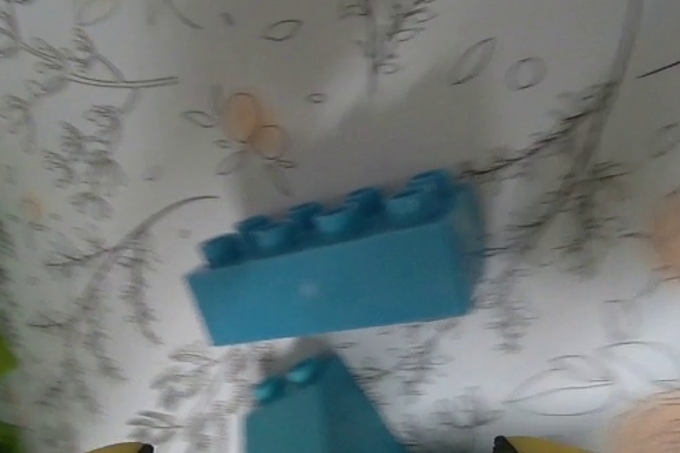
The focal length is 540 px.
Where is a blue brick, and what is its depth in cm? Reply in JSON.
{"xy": [373, 260], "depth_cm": 10.5}
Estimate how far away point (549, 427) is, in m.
0.138
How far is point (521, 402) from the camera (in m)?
0.138
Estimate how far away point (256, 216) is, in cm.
14.4
